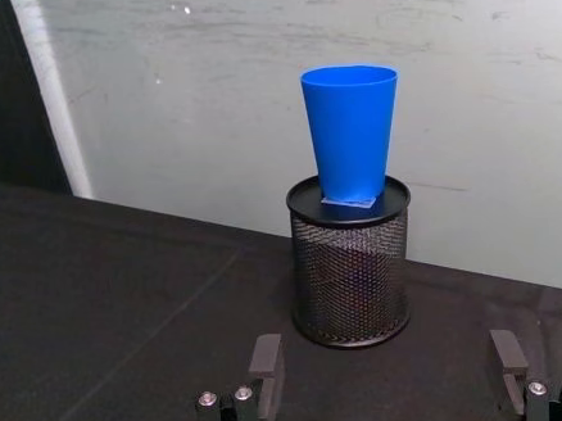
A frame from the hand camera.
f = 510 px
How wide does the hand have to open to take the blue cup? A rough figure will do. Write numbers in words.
Five centimetres

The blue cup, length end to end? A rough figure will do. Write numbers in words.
Ten centimetres

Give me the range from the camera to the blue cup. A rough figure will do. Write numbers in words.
Thirty centimetres

